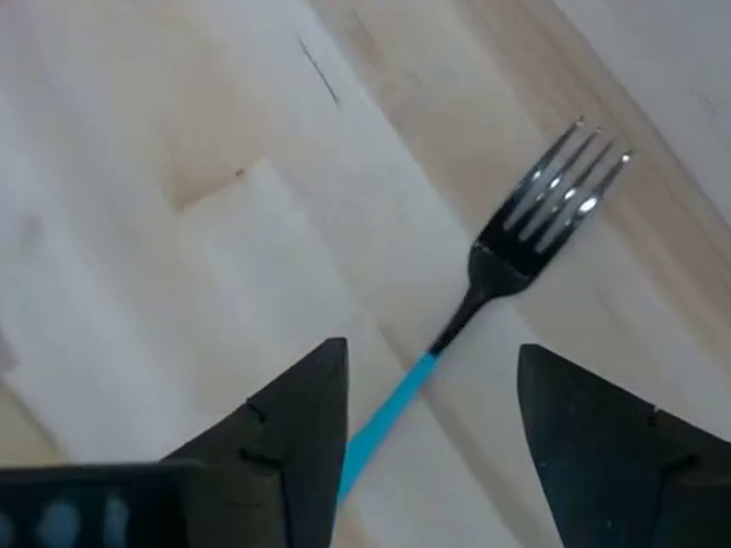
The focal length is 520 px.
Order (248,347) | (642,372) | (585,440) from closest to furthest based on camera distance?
(585,440) < (642,372) < (248,347)

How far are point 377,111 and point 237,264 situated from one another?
80mm

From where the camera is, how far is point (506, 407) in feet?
0.602

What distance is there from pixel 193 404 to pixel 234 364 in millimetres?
23

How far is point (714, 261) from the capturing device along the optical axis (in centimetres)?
17.4

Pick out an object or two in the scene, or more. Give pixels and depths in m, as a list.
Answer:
- fork (498, 267): 0.185 m

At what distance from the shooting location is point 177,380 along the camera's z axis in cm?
20.4

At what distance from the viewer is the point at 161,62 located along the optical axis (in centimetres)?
21.2

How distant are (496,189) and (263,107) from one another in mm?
96

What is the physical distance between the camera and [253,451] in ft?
0.204

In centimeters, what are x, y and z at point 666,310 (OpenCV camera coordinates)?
(10.7, 1.3, 17.6)

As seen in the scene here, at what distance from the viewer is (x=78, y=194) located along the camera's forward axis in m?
0.214

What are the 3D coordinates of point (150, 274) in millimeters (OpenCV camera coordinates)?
(-85, 0, 208)

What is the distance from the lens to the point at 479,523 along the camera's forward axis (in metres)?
0.183

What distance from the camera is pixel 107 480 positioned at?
0.036m

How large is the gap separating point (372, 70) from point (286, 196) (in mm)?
58

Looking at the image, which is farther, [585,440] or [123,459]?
[123,459]
